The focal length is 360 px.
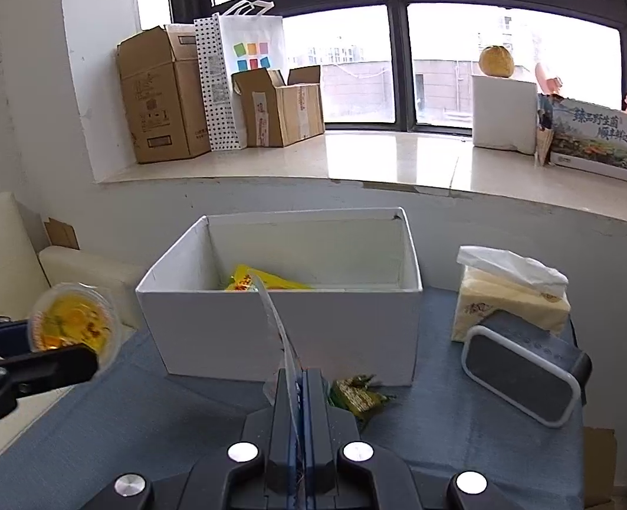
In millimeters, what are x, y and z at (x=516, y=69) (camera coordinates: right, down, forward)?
(535, -496, 754)

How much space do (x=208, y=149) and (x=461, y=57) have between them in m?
0.782

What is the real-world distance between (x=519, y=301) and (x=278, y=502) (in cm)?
36.3

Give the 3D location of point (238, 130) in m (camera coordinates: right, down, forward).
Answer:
(-0.199, -0.342, 0.934)

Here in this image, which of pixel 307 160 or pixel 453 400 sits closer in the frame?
pixel 453 400

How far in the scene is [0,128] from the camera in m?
0.948

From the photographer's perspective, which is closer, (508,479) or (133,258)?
(508,479)

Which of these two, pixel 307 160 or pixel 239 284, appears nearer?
pixel 239 284

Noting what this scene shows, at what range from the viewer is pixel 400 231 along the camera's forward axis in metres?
0.482

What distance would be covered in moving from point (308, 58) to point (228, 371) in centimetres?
104.3

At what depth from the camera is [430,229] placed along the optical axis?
1.825 feet

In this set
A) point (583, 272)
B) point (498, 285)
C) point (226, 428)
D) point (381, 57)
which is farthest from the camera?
point (381, 57)

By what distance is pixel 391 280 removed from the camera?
1.701ft

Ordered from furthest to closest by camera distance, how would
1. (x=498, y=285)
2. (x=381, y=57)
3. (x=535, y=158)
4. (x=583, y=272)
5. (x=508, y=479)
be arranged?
(x=381, y=57) > (x=535, y=158) > (x=583, y=272) > (x=498, y=285) > (x=508, y=479)

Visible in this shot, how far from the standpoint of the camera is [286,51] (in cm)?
105.5

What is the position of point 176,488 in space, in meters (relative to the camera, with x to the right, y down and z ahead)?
(-0.030, 0.051, 0.064)

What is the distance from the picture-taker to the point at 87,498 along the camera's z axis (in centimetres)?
23.7

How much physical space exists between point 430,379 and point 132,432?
1.068 feet

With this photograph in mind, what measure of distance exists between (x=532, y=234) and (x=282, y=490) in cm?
54.2

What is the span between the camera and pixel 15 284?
3.209 feet

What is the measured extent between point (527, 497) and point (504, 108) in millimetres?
789

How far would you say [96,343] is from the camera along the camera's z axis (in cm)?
14.3

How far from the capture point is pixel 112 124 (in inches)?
35.47
